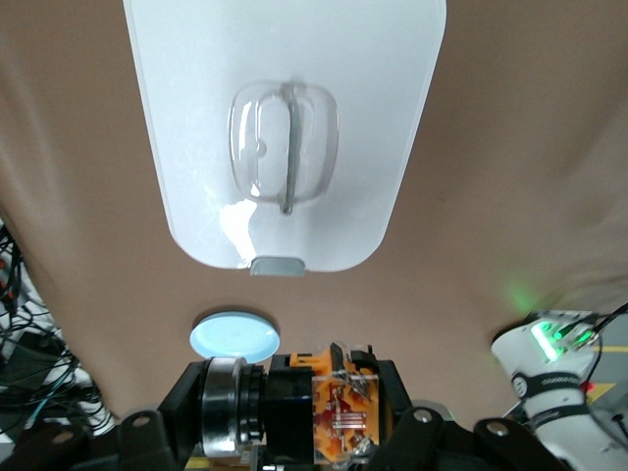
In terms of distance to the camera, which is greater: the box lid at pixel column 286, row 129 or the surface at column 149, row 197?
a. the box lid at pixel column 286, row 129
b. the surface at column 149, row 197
b.
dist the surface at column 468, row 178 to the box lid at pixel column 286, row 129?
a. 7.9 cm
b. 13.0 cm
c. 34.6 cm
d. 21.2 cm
c.
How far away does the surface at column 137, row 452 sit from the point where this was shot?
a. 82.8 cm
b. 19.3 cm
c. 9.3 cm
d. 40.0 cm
c.
